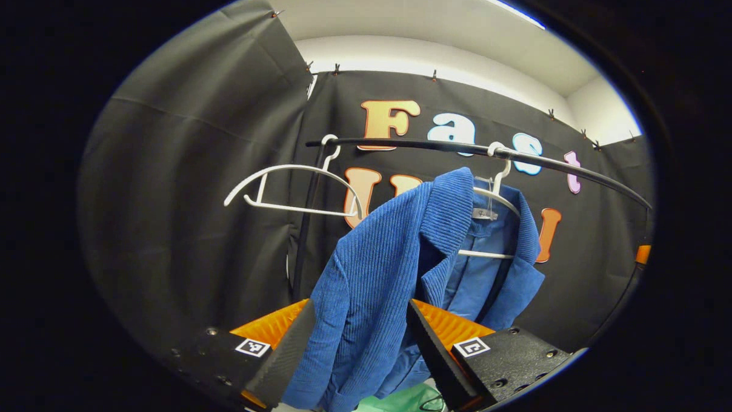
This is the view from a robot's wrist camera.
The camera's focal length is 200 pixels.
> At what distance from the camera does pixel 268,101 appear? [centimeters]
Around 60.5 cm.
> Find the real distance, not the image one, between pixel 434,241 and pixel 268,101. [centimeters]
Around 81.2 cm.
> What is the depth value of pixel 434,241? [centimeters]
Around 18.2 cm.
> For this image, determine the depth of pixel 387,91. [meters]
Around 0.778 m.
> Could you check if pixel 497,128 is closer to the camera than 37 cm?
No.
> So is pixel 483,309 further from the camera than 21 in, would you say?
No.
